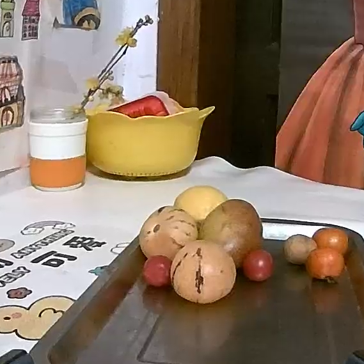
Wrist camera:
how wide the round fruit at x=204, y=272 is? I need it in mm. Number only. 44
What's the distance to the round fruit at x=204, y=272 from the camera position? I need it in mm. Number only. 314
